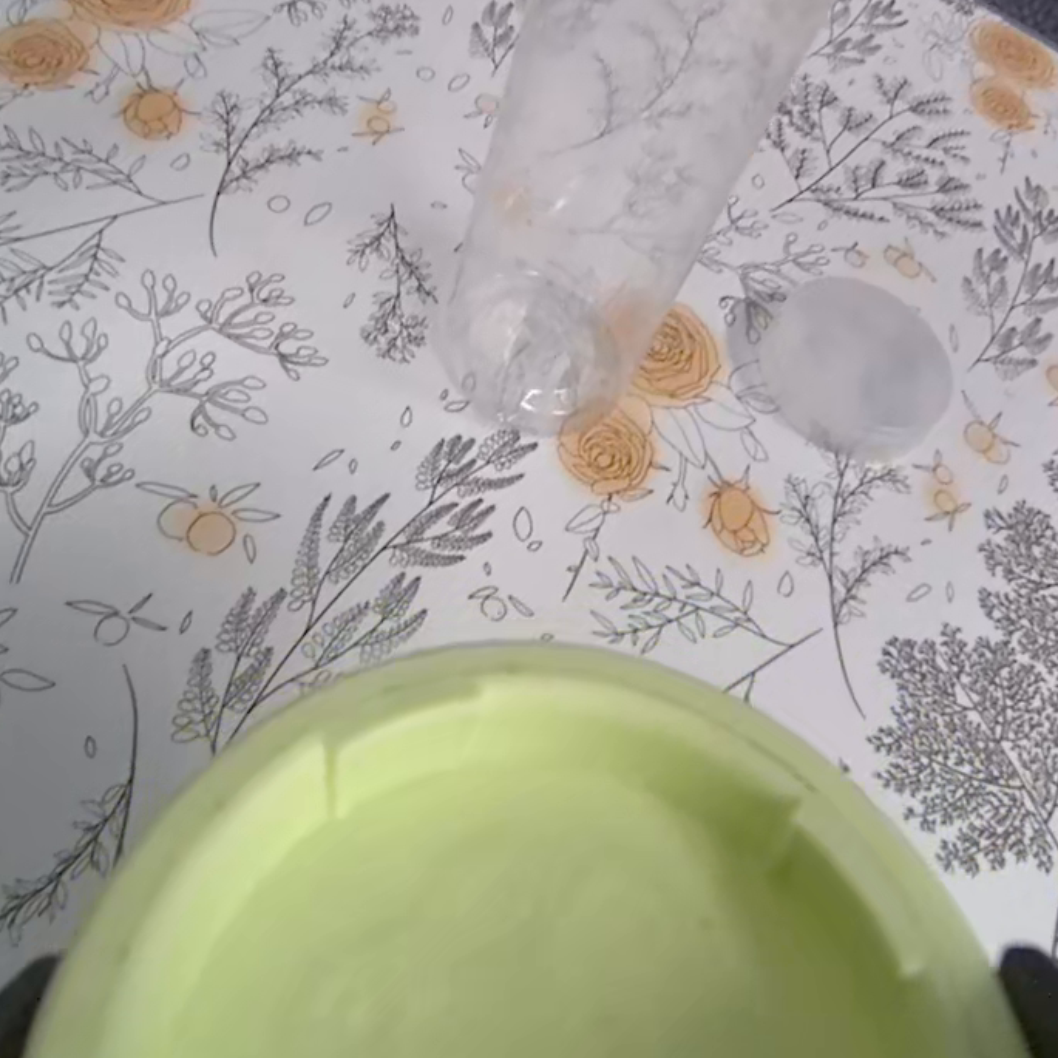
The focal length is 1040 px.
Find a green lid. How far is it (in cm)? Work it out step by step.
Position in the image: (522, 1032)
Edge pixels: (51, 991), (998, 991)
Span in the image = 998 - 51 = 947 px
Actual span ≈ 7.1 cm
Distance from the camera = focal length · actual span / span in the image = 1040 · 7.1 / 947 = 7.8 cm
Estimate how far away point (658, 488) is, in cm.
28.0
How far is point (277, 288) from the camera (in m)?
0.286
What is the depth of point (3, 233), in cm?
27.4
